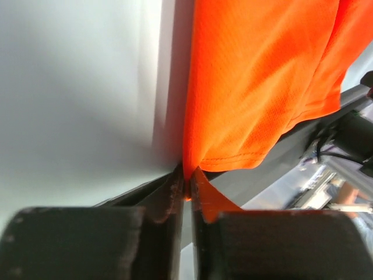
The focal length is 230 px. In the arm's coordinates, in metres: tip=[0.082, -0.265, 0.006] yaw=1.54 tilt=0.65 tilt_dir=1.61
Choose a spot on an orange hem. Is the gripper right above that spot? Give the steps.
Orange hem: at (233, 146)
Where the gripper would land: (184, 166)
Offset right in the image ~ 0.040 m
Offset up in the image ~ -0.003 m
Image right, in the arm's axes = (cos(yaw), sin(yaw)) = (cos(1.54), sin(1.54)) = (0.031, 1.000)
Image up, in the arm's axes = (-sin(yaw), cos(yaw)) = (-1.000, 0.031)
Move = offset right * image right + offset up * image up = 0.040 * (0.031, 1.000) + (-0.003) * (-1.000, 0.031) = (0.004, 0.040) m
New position = tip + move = (0.082, -0.265) + (0.004, 0.040) = (0.086, -0.225) m
Distance to move = sqrt(0.004**2 + 0.040**2) = 0.040 m
Lined up (within 0.02 m)? 0.040 >= 0.02, so no
